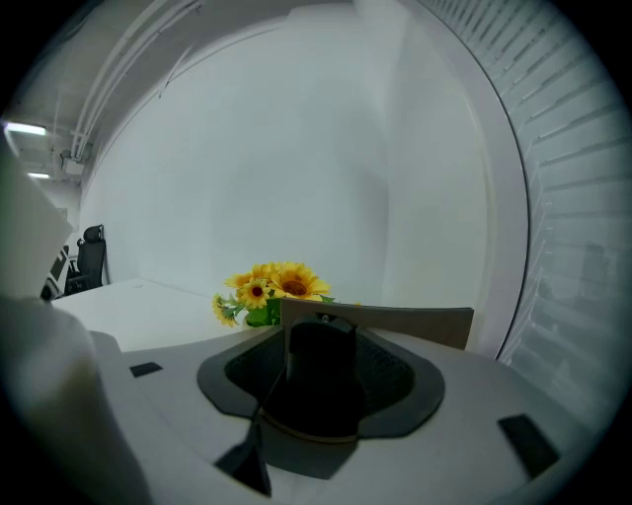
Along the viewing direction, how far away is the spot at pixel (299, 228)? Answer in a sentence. Measured from the camera, the spot at pixel (299, 228) is 38.3 cm away.
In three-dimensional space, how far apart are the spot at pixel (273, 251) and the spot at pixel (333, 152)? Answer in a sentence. The distance of the spot at pixel (273, 251) from the spot at pixel (333, 152) is about 31.1 cm.
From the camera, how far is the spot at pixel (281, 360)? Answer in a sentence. Looking through the camera, the spot at pixel (281, 360) is about 9.0 cm away.
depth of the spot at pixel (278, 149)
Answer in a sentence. The spot at pixel (278, 149) has a depth from the camera of 36.6 cm.
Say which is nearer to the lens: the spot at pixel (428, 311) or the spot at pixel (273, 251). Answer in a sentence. Between the spot at pixel (428, 311) and the spot at pixel (273, 251), the lens is nearest to the spot at pixel (428, 311).
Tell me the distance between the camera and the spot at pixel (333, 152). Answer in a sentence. From the lens, the spot at pixel (333, 152) is about 34.7 cm away.
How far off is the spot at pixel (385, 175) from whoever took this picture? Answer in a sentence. From the lens, the spot at pixel (385, 175) is about 33.5 cm away.
